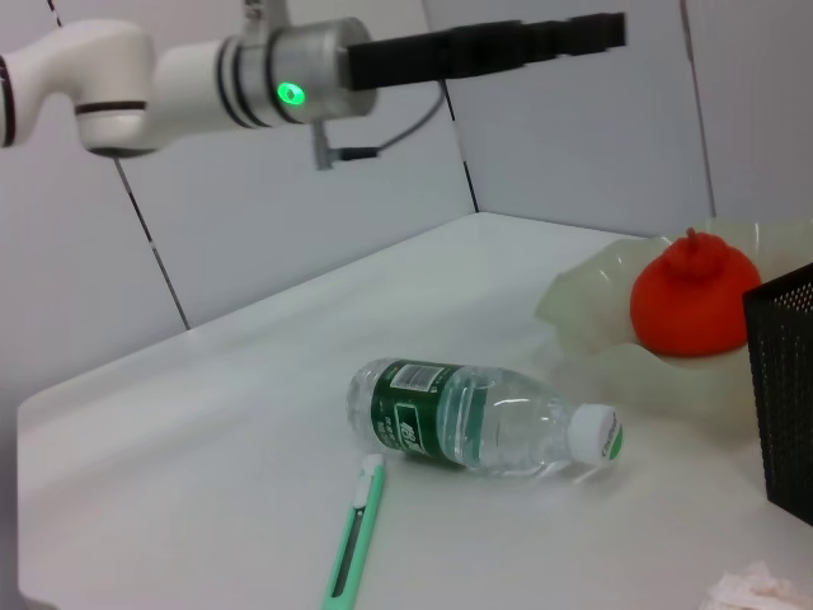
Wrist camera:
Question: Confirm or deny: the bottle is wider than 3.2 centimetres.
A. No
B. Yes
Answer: B.

